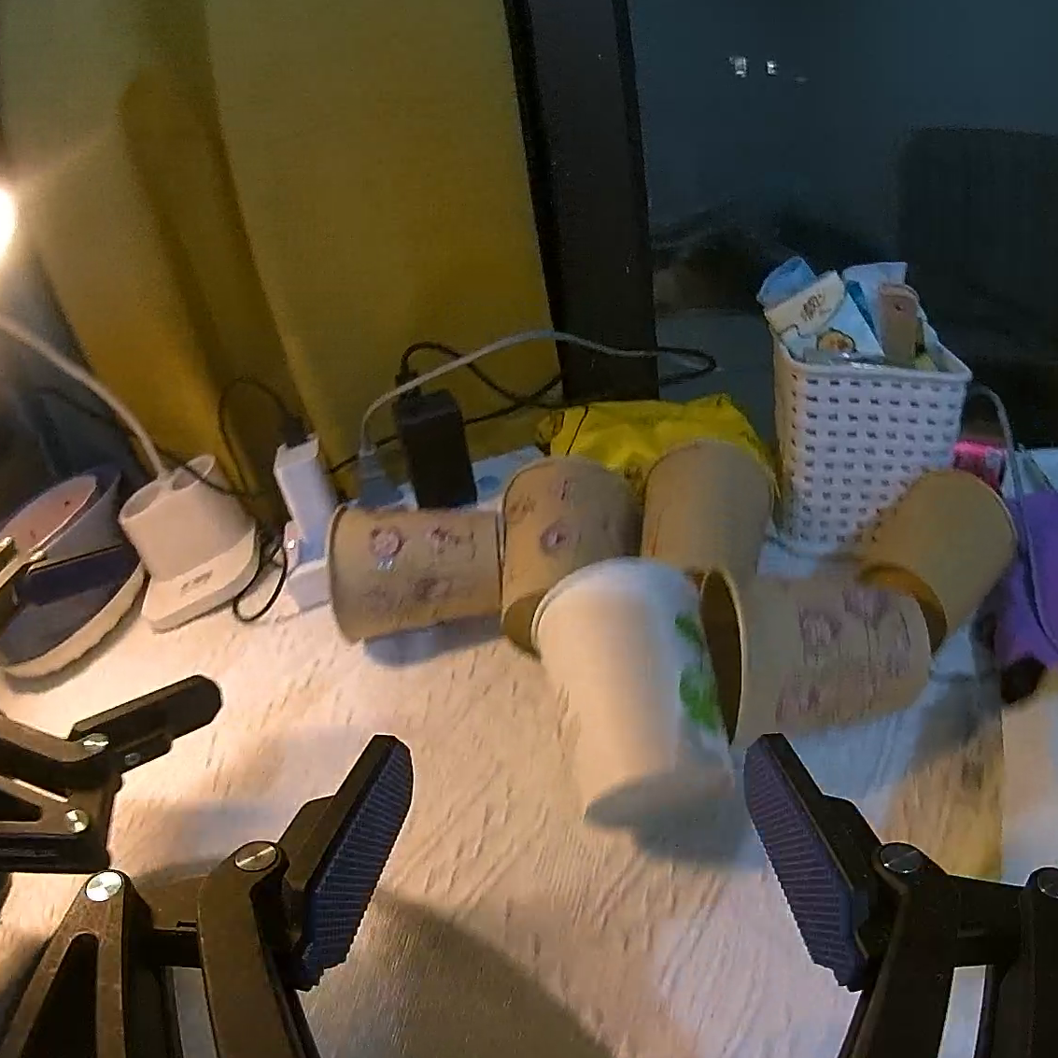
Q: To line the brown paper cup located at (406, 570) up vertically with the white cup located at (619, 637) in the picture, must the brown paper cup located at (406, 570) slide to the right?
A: yes
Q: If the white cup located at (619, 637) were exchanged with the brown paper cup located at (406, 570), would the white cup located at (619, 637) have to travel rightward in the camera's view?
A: no
